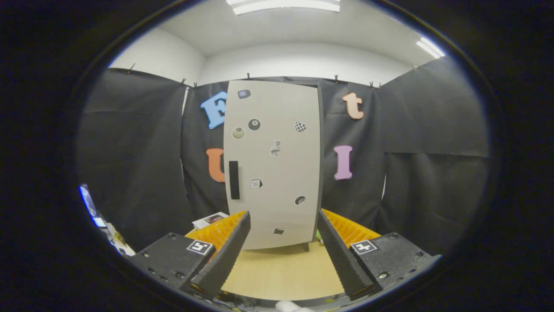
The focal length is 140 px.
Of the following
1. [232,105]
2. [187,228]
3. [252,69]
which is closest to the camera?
[232,105]

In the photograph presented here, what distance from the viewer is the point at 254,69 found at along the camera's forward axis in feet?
3.838

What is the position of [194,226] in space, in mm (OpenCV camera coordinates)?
(-542, 493, 641)

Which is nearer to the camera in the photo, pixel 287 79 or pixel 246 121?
pixel 246 121

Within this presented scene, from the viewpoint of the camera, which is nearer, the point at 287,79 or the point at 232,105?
the point at 232,105

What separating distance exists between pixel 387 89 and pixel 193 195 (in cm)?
206.6

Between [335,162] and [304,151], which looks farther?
[335,162]

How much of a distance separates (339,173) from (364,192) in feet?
1.071

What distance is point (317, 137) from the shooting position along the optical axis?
51.1 cm

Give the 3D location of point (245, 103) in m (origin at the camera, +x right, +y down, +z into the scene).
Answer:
(-0.123, -0.214, 0.434)

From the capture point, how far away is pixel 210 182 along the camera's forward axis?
102.1 cm

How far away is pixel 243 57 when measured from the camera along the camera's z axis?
3.916ft

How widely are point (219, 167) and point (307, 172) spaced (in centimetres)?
77.9

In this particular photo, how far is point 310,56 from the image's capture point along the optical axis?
1.094m

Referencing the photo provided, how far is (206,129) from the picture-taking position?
1.034 meters

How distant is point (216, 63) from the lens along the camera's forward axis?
1231 mm

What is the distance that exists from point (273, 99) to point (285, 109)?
6.4 centimetres

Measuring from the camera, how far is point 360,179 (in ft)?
3.473

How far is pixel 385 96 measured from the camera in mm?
882

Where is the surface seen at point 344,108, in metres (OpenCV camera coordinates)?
(0.550, -0.484, 1.046)

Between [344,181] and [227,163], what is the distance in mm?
981

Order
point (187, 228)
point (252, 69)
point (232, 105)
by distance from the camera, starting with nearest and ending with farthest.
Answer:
point (232, 105)
point (187, 228)
point (252, 69)

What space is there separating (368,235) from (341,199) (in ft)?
3.801
